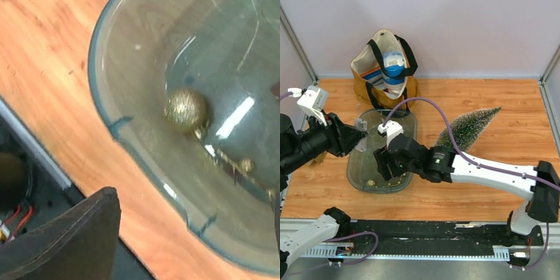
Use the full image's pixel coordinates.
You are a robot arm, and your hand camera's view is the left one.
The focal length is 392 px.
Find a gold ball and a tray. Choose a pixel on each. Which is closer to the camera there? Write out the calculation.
Gold ball: pixel (187, 107), depth ≈ 32.7 cm
Tray: pixel (114, 27), depth ≈ 29.5 cm
Comparison: 29.5 < 32.7
Answer: tray
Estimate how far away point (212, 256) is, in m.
0.348
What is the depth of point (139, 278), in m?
0.362
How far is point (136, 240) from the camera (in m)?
0.367
